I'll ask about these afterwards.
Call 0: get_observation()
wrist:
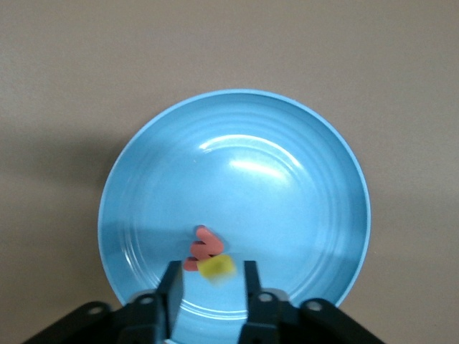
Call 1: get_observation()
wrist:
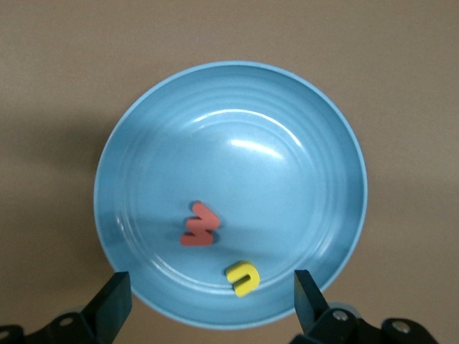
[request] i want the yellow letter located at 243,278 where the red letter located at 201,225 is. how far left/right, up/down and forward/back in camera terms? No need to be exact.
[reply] Left 1 inch, then up 2 inches, then back 1 inch.
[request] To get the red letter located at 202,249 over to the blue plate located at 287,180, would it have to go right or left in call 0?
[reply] Right.
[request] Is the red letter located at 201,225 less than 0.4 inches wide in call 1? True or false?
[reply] False.
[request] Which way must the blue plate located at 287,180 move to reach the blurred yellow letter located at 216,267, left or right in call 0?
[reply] Left.
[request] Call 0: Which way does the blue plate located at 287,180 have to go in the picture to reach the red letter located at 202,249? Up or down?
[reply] Down.
